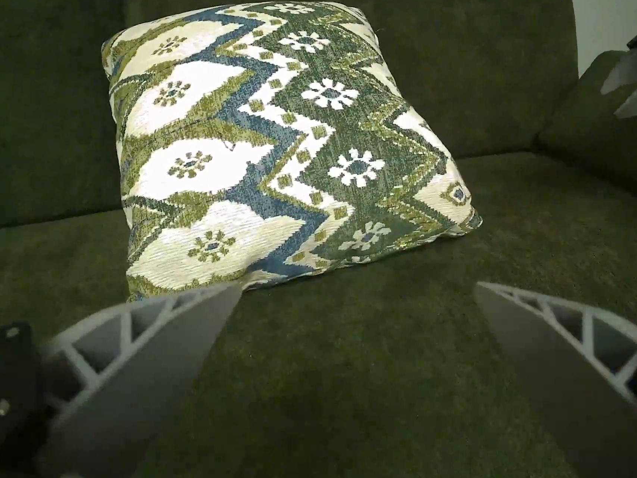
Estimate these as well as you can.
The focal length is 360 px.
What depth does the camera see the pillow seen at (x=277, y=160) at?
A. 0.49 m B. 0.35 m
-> B
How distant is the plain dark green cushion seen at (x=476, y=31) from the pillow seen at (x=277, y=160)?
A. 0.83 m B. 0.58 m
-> B
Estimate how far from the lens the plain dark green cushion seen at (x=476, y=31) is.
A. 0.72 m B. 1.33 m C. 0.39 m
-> A
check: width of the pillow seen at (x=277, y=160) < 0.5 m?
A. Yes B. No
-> A
